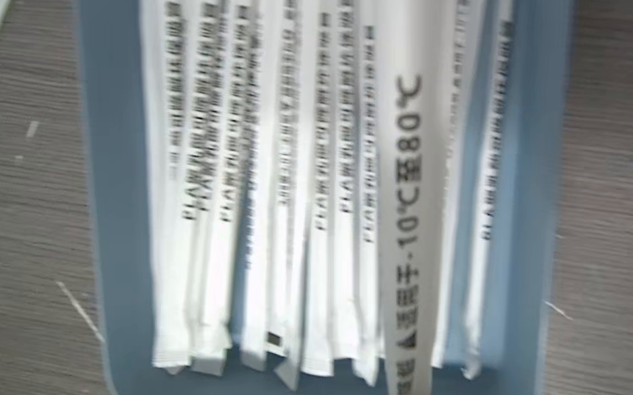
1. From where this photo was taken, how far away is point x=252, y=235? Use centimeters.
22.4 cm.
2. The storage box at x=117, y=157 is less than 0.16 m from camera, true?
No.
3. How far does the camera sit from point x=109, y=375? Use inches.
8.7 in.
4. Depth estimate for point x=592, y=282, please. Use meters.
0.189 m.
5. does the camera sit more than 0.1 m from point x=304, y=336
Yes.
